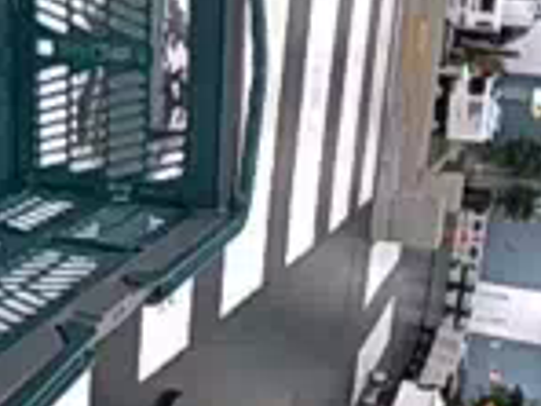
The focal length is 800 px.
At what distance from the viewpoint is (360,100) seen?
17.611ft

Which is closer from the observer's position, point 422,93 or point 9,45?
point 9,45

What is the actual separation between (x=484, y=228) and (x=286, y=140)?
1142.5 cm

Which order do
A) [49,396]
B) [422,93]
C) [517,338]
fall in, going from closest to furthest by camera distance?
[49,396] → [422,93] → [517,338]

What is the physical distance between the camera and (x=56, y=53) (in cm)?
47.8

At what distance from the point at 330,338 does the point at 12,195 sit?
5.315m

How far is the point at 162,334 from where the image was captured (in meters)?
2.746

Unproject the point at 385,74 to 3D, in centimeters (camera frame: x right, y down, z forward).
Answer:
(88.4, -100.1, 625.8)

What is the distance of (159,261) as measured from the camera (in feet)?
1.295

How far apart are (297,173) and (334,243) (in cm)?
125.6

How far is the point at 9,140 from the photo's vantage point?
1.606ft

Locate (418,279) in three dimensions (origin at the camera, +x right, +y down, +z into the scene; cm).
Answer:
(195.1, 102.4, 1079.0)

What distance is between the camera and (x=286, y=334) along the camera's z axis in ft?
14.525

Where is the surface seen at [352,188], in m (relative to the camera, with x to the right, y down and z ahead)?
(0.566, -0.104, 5.647)

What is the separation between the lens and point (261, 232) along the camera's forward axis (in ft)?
12.077

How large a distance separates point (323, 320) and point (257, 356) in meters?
1.418

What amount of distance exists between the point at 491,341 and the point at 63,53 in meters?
15.246

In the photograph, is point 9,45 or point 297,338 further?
point 297,338

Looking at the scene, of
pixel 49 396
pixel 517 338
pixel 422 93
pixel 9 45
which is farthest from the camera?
pixel 517 338

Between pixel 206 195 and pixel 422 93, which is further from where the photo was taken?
pixel 422 93

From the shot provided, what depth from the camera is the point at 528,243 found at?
47.749 ft

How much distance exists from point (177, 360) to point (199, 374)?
0.283m

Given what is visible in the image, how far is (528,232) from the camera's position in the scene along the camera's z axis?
14.529m
